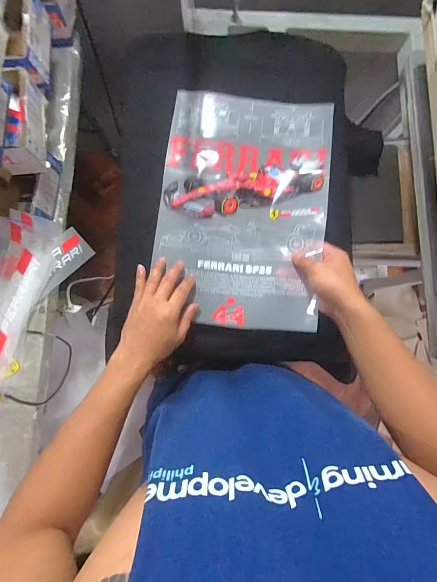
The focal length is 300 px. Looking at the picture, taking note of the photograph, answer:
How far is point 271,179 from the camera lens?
1.763 feet

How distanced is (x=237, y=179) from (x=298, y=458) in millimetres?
439

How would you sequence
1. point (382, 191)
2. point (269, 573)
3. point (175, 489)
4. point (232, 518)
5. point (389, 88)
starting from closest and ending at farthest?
point (269, 573) < point (232, 518) < point (175, 489) < point (382, 191) < point (389, 88)

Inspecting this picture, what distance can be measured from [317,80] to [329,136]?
169 millimetres

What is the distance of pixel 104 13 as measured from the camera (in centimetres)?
72.7

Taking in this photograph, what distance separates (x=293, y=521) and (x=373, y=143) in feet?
2.343

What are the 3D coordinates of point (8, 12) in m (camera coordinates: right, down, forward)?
(-0.418, -0.557, 0.576)

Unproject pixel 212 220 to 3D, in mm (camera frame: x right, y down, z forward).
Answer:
(-11, -126, 530)

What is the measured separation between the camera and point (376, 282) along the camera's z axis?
4.644ft

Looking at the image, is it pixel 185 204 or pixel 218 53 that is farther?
pixel 218 53

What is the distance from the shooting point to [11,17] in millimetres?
583

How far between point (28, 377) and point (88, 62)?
80.8 centimetres

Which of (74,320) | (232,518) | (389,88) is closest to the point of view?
(232,518)

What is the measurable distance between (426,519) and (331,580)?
0.243 ft

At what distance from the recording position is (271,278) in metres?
0.507

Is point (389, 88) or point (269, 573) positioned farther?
point (389, 88)

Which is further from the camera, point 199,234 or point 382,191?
point 382,191

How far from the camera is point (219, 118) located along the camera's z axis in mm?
546

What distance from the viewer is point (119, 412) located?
0.417m

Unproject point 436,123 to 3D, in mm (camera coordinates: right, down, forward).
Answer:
(350, -270, 466)

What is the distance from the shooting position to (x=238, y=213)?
20.97 inches

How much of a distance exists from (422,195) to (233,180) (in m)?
0.370

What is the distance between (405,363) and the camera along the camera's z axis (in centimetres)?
38.4
